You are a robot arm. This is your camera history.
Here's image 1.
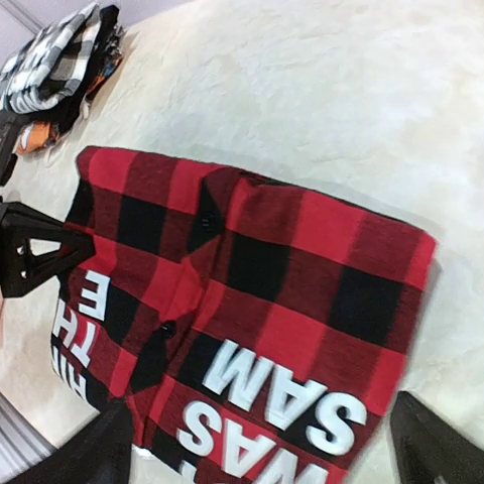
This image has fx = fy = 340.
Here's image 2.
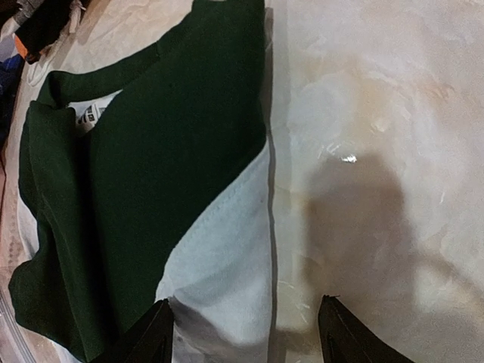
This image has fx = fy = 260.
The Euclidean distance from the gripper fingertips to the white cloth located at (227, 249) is 29 mm.
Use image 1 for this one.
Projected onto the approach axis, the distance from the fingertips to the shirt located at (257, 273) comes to 130 mm.
